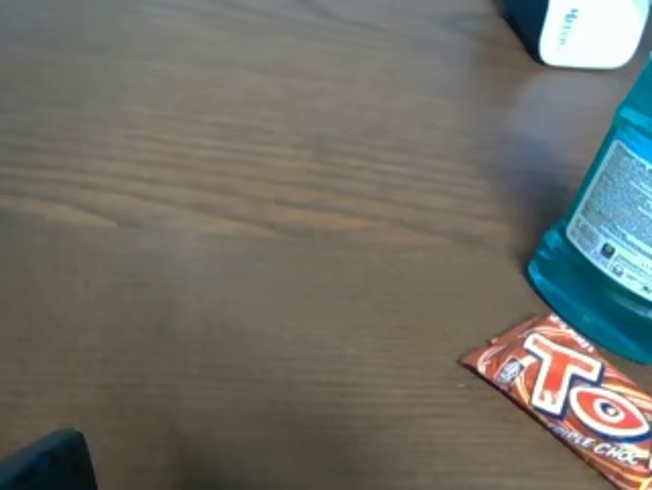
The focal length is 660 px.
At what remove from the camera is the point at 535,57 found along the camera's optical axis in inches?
19.41

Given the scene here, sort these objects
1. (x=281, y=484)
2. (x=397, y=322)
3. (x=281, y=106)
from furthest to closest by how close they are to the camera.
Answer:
(x=281, y=106), (x=397, y=322), (x=281, y=484)

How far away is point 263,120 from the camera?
15.27 inches

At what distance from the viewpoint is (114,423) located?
0.816 feet

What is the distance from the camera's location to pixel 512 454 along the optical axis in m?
0.257

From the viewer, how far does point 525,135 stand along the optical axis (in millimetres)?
416

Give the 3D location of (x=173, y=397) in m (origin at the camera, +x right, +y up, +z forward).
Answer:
(-0.056, -0.057, 0.259)

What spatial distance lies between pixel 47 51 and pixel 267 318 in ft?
0.758

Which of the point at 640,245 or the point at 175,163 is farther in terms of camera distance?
the point at 175,163

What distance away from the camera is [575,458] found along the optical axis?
0.258 meters

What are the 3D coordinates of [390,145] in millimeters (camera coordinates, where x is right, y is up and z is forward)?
(39, 59, 389)

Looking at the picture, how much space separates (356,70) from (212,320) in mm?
226

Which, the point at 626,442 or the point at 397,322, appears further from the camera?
the point at 397,322

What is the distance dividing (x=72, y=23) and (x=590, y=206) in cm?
33.7

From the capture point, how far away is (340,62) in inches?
17.55

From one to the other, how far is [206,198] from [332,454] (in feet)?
0.483

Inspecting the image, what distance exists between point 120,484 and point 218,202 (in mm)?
146

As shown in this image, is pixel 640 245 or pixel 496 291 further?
pixel 496 291

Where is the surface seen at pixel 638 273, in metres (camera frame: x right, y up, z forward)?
(0.131, -0.012, 0.262)

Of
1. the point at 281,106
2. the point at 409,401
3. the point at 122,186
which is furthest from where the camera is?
the point at 281,106

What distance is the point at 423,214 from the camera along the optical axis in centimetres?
34.9

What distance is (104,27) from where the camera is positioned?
433mm

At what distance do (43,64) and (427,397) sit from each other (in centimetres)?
29.1
